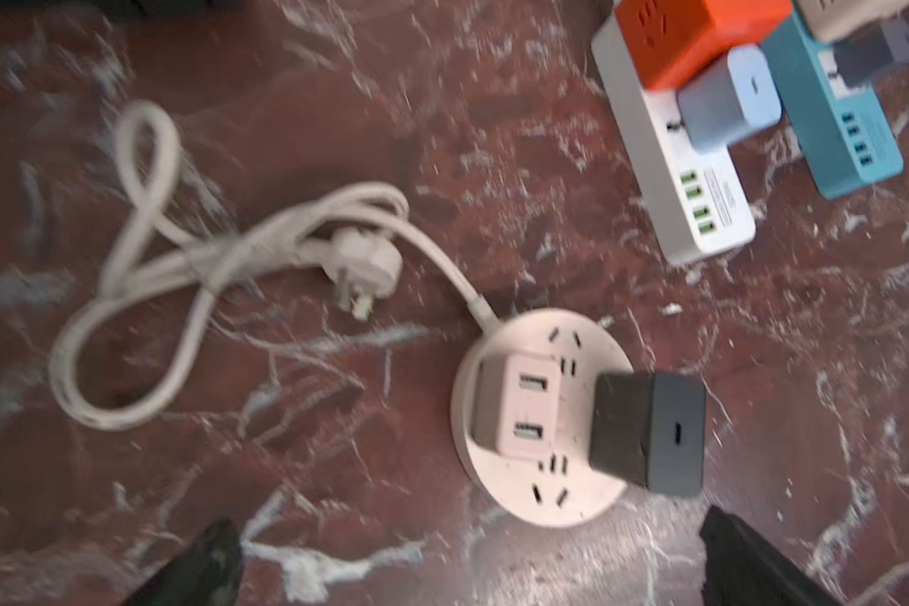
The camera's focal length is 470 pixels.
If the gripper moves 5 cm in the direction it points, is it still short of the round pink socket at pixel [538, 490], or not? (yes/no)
Yes.
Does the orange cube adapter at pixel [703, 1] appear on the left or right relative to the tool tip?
Right.
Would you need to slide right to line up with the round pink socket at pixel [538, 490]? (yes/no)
Yes.
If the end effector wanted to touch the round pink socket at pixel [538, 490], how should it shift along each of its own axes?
Right by 3 cm; down by 11 cm; forward by 10 cm.
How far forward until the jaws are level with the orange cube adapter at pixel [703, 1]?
21 cm.
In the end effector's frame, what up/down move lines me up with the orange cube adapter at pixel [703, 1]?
Up by 9 cm.
